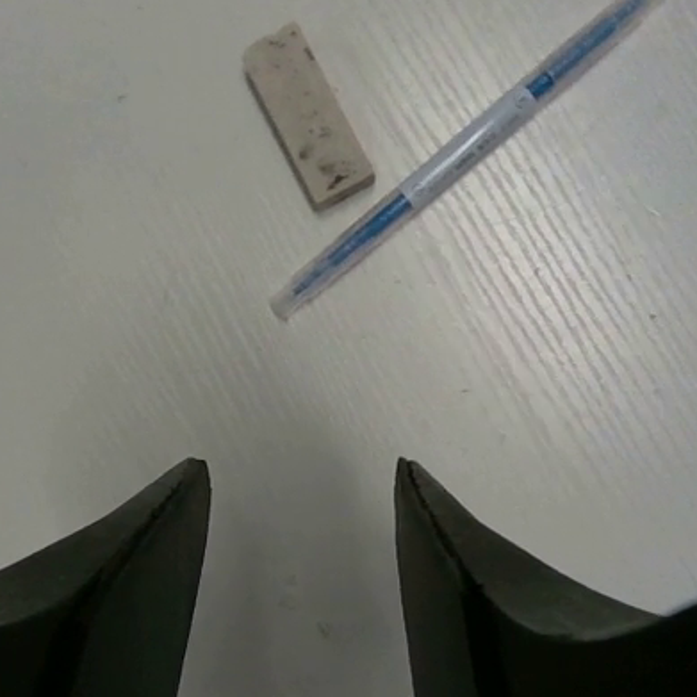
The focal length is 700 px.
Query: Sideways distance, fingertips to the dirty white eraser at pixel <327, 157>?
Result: right: 5 mm
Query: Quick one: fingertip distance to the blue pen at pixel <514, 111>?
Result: roughly 140 mm
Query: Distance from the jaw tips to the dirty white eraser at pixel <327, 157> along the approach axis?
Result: roughly 112 mm
